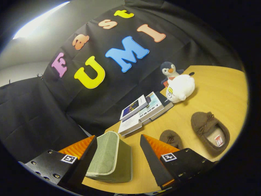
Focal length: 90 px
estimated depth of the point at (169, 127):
37.0 cm
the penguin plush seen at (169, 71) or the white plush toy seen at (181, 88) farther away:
the penguin plush
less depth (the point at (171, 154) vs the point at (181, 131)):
the point at (171, 154)
